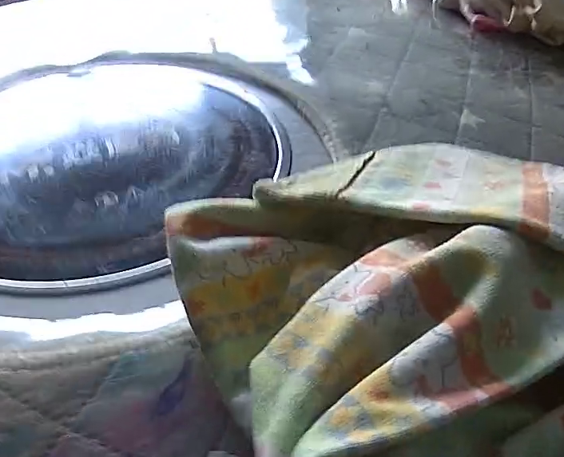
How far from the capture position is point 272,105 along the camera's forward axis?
1.320 feet

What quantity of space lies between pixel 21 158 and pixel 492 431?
0.303 metres

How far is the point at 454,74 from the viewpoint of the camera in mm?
471

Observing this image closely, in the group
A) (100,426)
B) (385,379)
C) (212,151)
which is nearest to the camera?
(385,379)

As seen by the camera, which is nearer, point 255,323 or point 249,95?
point 255,323

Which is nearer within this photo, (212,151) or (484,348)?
(484,348)

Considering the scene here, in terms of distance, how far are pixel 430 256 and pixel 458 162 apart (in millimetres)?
83

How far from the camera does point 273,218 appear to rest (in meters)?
0.248

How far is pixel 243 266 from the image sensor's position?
23.1 centimetres

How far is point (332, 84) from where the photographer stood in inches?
16.91

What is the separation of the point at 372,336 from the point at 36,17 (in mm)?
516

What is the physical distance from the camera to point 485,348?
177mm

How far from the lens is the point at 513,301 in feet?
0.629

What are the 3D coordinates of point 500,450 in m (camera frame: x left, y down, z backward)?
(-0.067, 0.065, -0.163)

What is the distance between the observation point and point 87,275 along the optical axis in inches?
10.43

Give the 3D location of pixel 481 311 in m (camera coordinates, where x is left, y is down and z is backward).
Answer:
(-0.065, 0.026, -0.185)

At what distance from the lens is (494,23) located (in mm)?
569

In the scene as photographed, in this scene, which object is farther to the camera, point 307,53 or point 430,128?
point 307,53

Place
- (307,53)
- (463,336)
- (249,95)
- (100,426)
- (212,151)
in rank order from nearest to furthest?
(463,336), (100,426), (212,151), (249,95), (307,53)

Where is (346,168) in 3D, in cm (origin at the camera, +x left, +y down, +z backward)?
(-2.8, -2.7, -26.2)

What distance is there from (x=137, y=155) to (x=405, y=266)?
20.3 cm

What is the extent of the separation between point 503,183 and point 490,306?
0.077 meters

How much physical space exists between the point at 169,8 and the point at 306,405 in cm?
48.6
